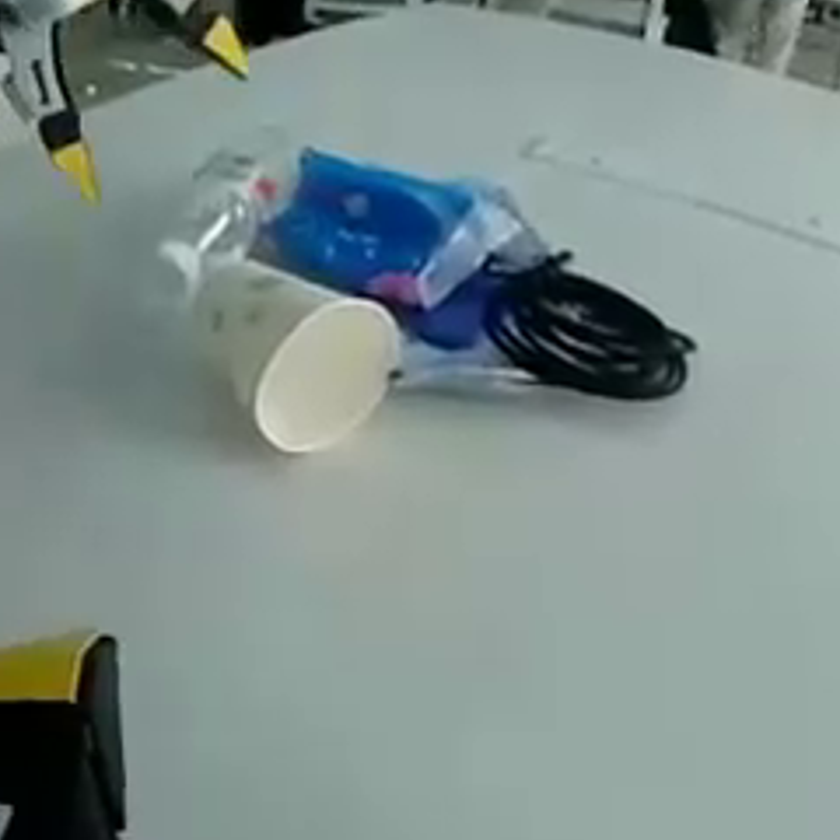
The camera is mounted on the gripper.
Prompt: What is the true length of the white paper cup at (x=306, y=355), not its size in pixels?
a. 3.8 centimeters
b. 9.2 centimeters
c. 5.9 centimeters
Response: b

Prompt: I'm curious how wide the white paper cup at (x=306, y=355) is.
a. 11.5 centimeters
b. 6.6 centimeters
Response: b

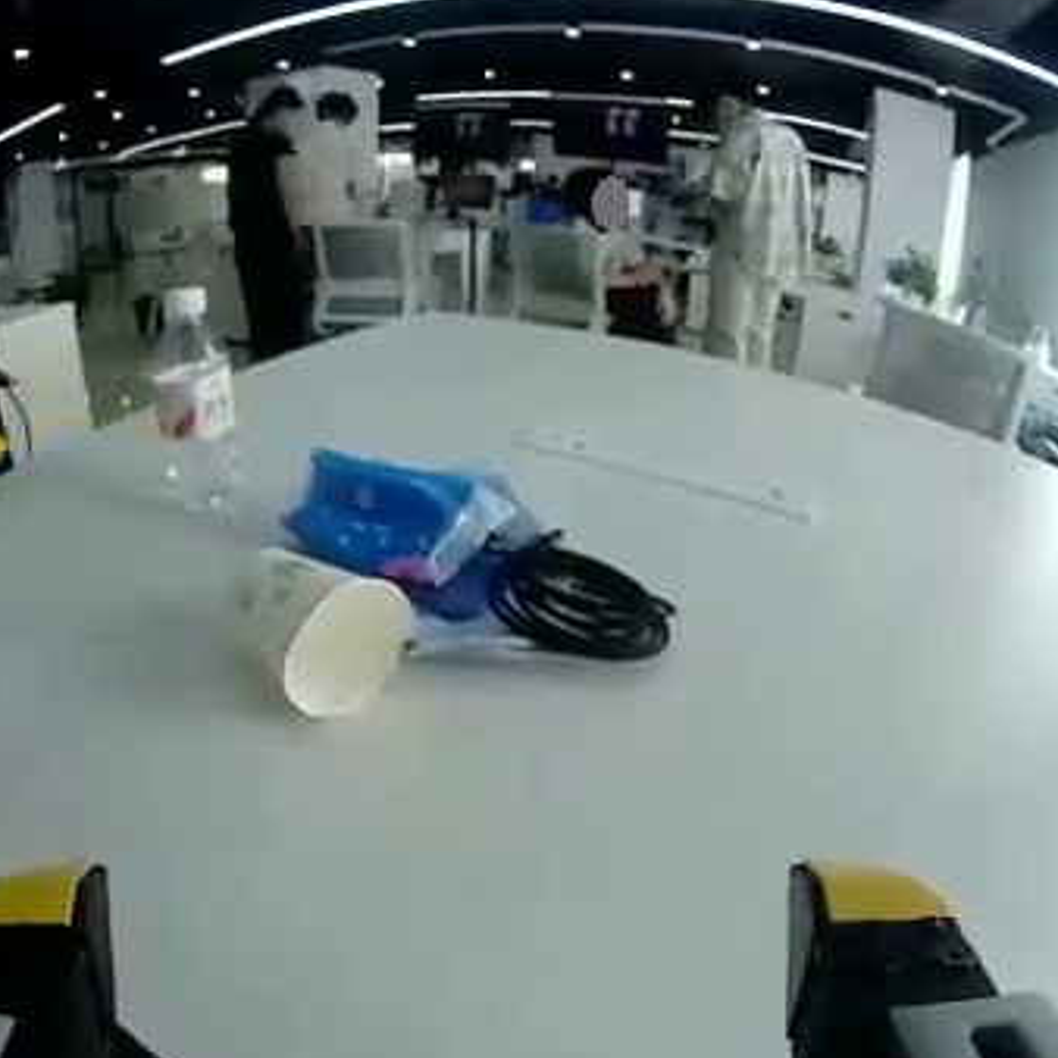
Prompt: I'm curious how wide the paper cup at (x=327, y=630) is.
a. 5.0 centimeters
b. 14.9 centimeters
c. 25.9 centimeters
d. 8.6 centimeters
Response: d

